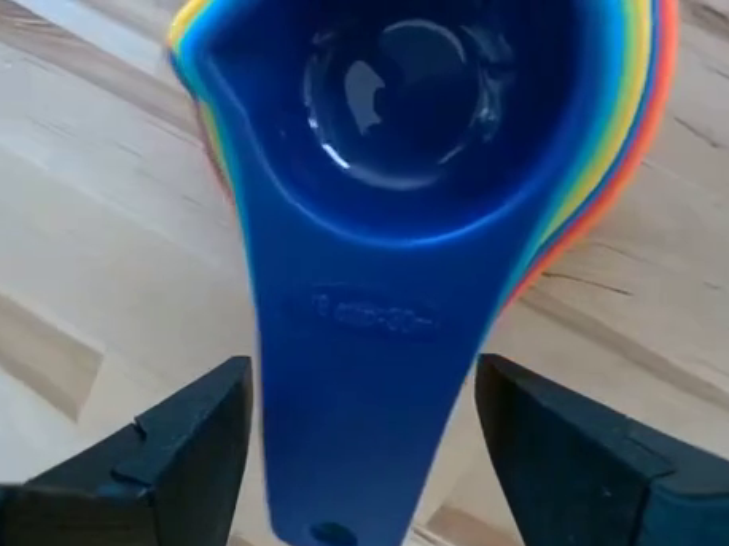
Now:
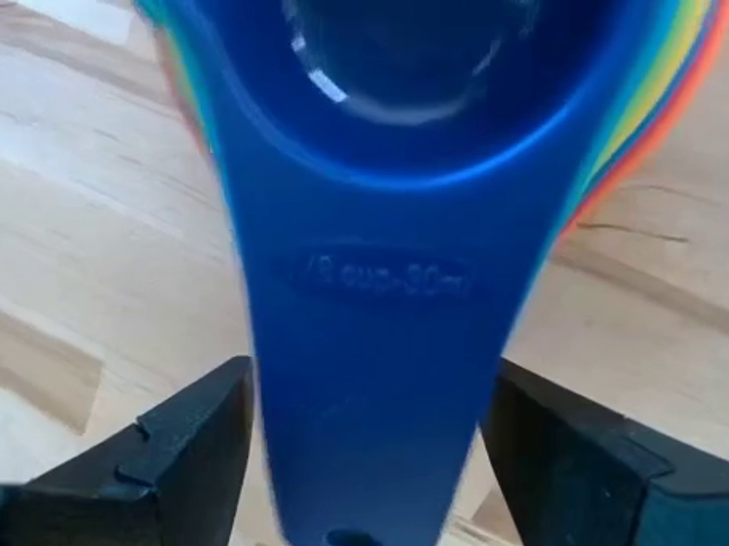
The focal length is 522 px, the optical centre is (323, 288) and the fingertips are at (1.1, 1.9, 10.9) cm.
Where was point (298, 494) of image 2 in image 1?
[288, 488]
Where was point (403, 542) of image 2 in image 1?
[375, 533]
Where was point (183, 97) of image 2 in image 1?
[213, 148]
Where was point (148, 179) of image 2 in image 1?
[166, 195]
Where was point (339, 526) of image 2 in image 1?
[322, 518]
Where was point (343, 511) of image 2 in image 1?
[326, 504]
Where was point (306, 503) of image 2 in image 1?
[295, 497]
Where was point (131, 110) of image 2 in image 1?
[155, 133]
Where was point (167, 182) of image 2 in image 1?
[183, 200]
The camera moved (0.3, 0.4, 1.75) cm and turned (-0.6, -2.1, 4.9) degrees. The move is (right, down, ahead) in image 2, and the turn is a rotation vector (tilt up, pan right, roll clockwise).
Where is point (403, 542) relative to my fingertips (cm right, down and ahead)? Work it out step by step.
Same point in image 1: (375, 533)
Lens distortion: small
Without the rotation = (375, 533) rotated by (0.6, 2.1, -4.9) degrees = (415, 521)
Shift in y = 521 − 542 = -21 px
Pixels from centre = 521 − 288 = 233 px
Depth = (focal length × move down − pixels from centre × move ahead) / shift = (522 × 0.4 − 233 × 1.75) / (-21) = (208.8 − 407.75) / (-21) = -198.95 / (-21) = 9.5 cm
Right of the camera = (x − centre x) × depth / focal length = (403 − 323) × 9.5 / 522 = 1.5 cm
Down from the camera = (y − centre y) × depth / focal length = (542 − 288) × 9.5 / 522 = 4.6 cm
Offset = (right, down, depth) − fingertips = (1.5, 4.6, 9.5) − (1.1, 1.9, 10.9) = (0.4, 2.7, -1.4) cm
Between the fingers? no
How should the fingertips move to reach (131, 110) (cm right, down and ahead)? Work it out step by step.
Same point in image 1: (155, 133)
Lens distortion: small
Without the rotation = (155, 133) rotated by (0.6, 2.1, -4.9) degrees = (163, 143)
Shift in y = 143 − 110 = 33 px
Pixels from centre = 143 − 288 = -145 px
Depth = (focal length × move down − pixels from centre × move ahead) / shift = (522 × 0.4 − (-145) × 1.75) / 33 = (208.8 − (-253.75)) / 33 = 462.55 / 33 = 14.0 cm
Right of the camera = (x − centre x) × depth / focal length = (131 − 323) × 14.0 / 522 = -5.1 cm
Down from the camera = (y − centre y) × depth / focal length = (110 − 288) × 14.0 / 522 = -4.8 cm
Offset = (right, down, depth) − fingertips = (-5.1, -4.8, 14.0) − (1.1, 1.9, 10.9) = (-6.2, -6.7, 3.1) cm
Between the fingers? no
